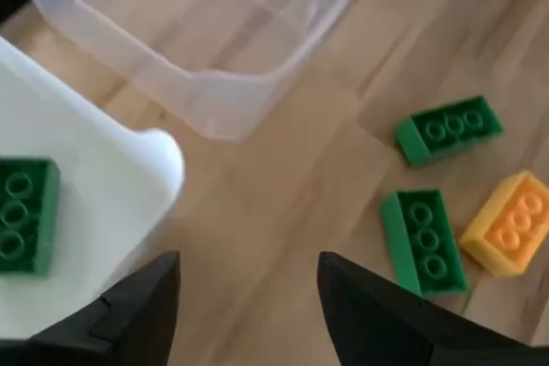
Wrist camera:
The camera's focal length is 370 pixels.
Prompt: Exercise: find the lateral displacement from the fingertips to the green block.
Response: Laterally, the green block lies away from the gripper tips by 12.3 centimetres left.

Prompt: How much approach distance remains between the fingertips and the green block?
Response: The green block lies ahead of the gripper tips, along the gripper axis, by 8.6 centimetres.

